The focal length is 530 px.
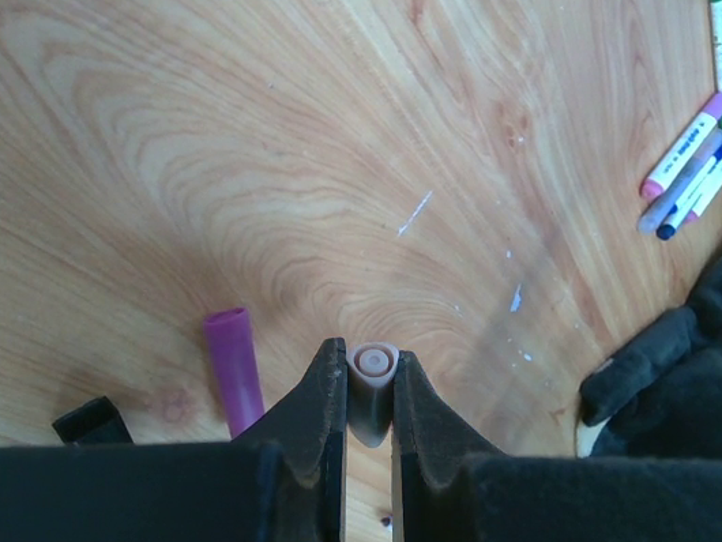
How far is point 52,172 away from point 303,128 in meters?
0.066

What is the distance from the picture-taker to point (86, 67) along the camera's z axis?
114 millimetres

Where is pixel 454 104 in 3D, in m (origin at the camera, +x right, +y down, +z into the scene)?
(0.034, -0.060, 0.195)

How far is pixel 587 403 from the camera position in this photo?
0.347m

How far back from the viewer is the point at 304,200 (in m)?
0.160

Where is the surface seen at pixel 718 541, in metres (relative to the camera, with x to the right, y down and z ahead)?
(0.021, 0.016, 0.030)

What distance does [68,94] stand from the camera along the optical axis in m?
0.113

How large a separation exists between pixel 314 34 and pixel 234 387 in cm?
10.0

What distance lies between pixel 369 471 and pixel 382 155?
0.125 m

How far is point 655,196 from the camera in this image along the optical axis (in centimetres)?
35.0

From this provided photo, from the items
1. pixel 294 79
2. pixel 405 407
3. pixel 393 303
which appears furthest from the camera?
pixel 393 303

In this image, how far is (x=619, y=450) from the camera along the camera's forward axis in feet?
1.281

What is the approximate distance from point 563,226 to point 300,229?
0.167 m

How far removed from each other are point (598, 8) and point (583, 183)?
8.2 cm

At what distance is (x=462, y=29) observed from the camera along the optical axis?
18.8 cm

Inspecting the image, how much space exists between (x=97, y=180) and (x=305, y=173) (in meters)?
0.058

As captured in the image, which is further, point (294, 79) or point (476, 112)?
point (476, 112)

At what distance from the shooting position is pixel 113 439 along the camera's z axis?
0.408ft

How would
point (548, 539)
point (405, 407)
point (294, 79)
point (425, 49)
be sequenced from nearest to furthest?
point (548, 539) < point (405, 407) < point (294, 79) < point (425, 49)

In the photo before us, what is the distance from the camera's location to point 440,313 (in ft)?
0.722

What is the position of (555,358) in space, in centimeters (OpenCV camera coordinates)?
(11.4, 5.2, 30.8)

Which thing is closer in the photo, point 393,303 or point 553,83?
point 393,303

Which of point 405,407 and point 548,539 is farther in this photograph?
point 405,407
